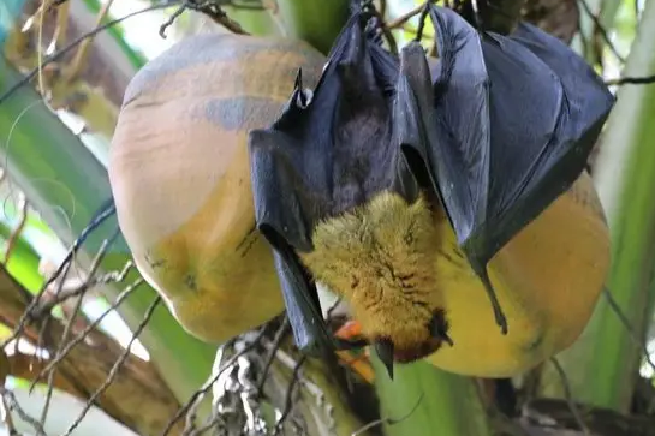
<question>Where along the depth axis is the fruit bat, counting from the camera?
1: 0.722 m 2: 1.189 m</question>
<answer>2</answer>
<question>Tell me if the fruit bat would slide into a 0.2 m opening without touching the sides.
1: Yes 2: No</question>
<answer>2</answer>
